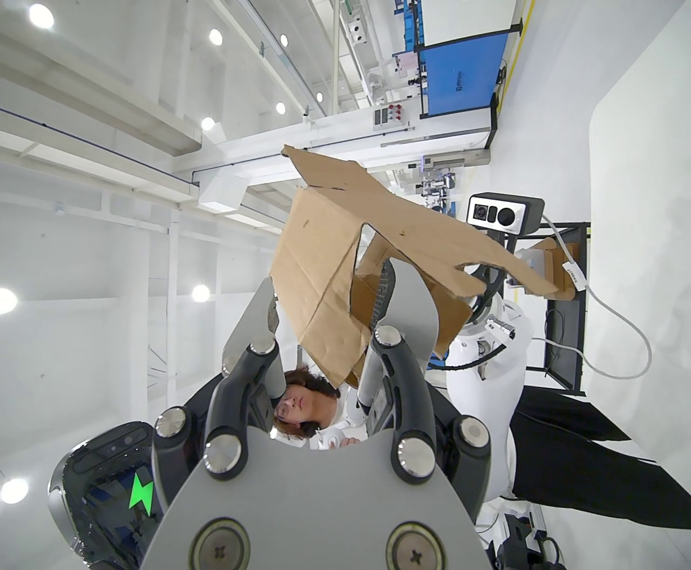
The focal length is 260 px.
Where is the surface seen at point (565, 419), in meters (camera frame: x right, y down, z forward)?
(0.649, 0.399, 0.647)

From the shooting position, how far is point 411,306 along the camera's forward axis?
0.105 meters

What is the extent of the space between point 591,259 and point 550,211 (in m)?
2.249

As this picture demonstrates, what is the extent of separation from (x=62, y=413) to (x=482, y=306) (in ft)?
13.844

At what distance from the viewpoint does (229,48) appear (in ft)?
12.861

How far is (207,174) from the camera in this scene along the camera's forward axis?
13.586 ft

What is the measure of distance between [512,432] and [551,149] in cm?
251.8

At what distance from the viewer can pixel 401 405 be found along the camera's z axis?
69 mm

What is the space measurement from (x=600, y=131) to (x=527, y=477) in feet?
2.597

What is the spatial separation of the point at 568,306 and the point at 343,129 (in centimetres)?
382.4

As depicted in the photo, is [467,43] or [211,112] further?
[211,112]

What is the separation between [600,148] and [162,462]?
742 millimetres

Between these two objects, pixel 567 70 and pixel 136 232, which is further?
pixel 136 232

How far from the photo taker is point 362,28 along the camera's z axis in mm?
4053

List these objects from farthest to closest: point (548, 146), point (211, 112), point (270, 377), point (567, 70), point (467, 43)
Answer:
point (211, 112), point (467, 43), point (548, 146), point (567, 70), point (270, 377)

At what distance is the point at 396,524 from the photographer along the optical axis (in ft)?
0.154

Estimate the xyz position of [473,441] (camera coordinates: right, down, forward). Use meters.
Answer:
(0.038, 0.045, 0.066)

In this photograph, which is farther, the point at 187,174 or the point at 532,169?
the point at 187,174

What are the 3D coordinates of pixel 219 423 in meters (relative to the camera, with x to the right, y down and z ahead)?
(-0.027, 0.037, 0.063)

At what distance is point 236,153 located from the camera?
410.3 centimetres

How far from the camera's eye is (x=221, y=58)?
391.4cm

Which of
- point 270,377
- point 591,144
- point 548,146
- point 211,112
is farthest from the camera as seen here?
point 211,112

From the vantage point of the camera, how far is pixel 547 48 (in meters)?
2.013
